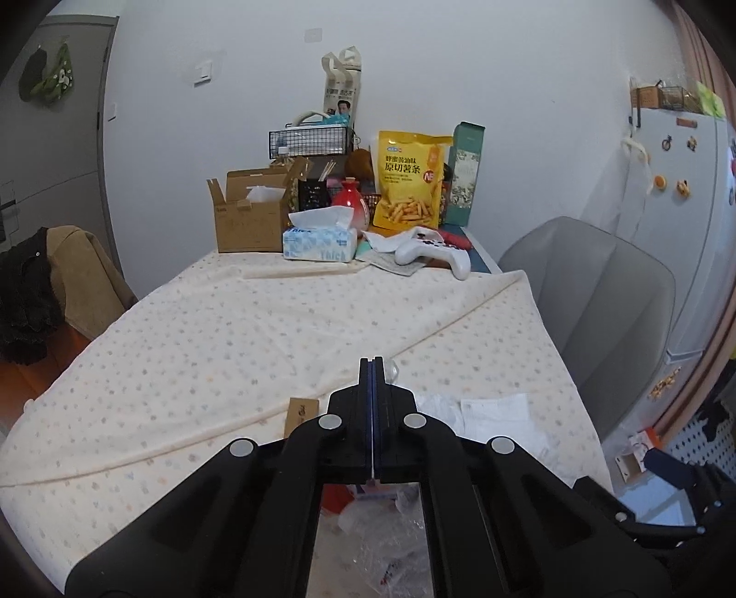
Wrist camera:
Q: Let me know the depth of the surface at (x=261, y=252). Give it in cm.
A: 58
Q: What distance separates the surface at (x=175, y=231) from the camera? Give it in cm.
A: 109
Q: Looking at this photo, what's the depth of the surface at (x=472, y=364)? Give it in cm.
A: 32
Q: Estimate the real-world distance between the surface at (x=198, y=188) and the surface at (x=261, y=252). Give it in cm.
A: 73
